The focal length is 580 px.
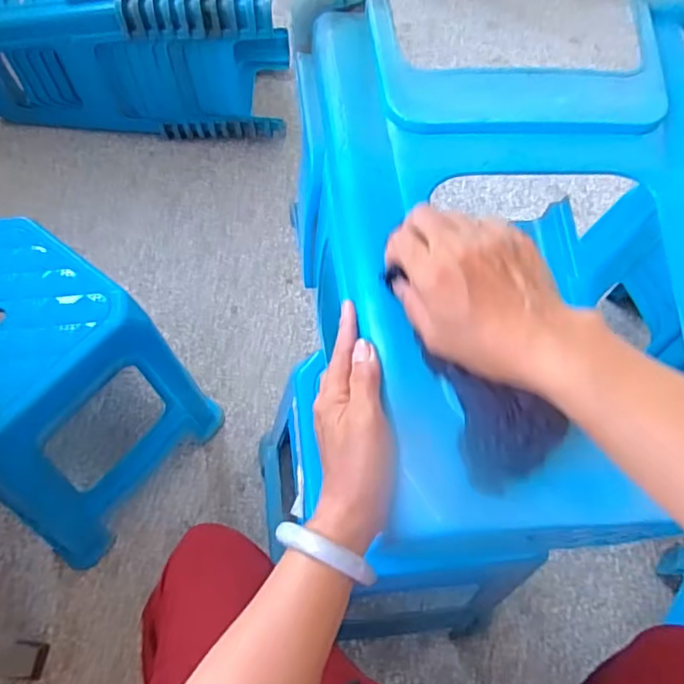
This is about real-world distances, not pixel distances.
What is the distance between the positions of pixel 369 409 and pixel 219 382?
0.904 metres

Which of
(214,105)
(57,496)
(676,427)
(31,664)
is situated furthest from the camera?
(214,105)

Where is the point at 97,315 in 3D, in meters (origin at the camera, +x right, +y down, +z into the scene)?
(-0.338, -0.037, 0.794)

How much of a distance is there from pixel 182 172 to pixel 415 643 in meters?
1.245

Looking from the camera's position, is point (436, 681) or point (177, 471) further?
point (177, 471)

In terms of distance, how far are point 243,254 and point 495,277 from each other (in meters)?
1.146

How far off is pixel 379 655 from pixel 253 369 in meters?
0.590

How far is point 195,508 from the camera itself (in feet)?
3.641

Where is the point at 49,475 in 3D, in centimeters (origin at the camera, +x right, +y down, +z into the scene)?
(-42.5, 19.4, 84.0)

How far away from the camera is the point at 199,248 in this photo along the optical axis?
4.703 feet

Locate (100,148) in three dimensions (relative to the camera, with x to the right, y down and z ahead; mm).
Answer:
(-678, -542, 1591)

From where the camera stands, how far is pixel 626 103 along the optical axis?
0.471 metres

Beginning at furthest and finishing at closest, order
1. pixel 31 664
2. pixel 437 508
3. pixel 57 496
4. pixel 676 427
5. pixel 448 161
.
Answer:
pixel 31 664
pixel 57 496
pixel 448 161
pixel 437 508
pixel 676 427

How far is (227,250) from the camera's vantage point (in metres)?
1.433

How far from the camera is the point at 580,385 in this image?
0.313 m

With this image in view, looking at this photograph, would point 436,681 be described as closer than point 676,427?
No

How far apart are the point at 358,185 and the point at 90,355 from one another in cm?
48.6

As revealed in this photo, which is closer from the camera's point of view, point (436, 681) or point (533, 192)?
point (436, 681)

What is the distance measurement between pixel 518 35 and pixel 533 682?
6.335 feet

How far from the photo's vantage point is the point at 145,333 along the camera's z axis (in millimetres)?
828

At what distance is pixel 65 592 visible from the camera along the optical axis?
1.027 m

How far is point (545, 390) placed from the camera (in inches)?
12.74

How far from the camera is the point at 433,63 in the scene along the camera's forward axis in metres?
1.898
